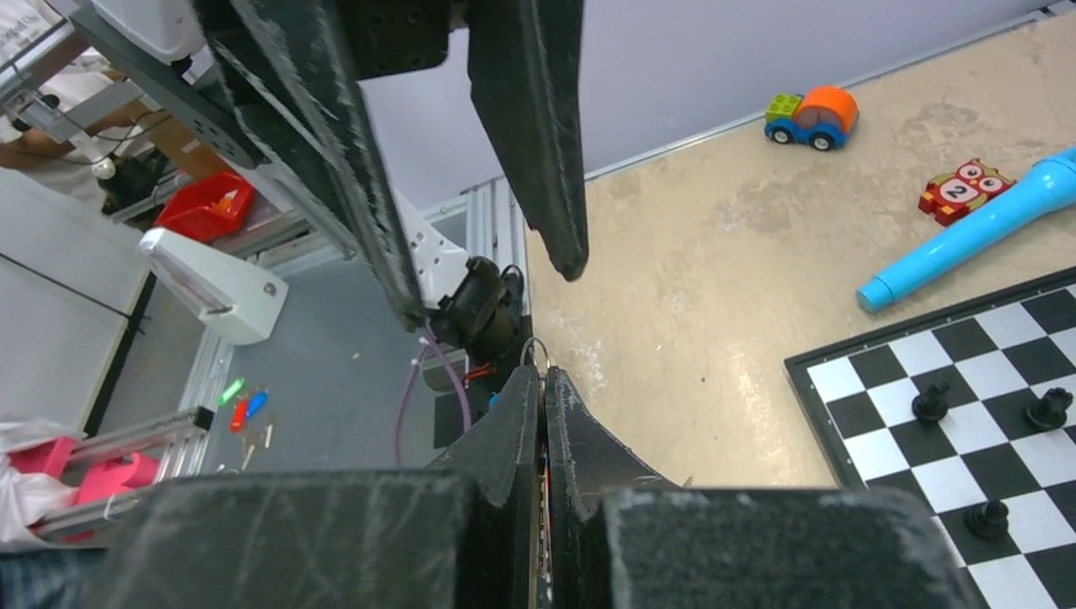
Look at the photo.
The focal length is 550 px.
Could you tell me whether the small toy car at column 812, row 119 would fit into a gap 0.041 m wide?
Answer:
No
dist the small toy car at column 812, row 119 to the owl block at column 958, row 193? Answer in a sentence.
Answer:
The small toy car at column 812, row 119 and the owl block at column 958, row 193 sit about 0.174 m from each other.
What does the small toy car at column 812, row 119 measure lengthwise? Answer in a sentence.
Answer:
At its longest, the small toy car at column 812, row 119 measures roughly 0.097 m.
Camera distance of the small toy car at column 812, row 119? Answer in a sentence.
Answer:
The small toy car at column 812, row 119 is at a depth of 0.634 m.
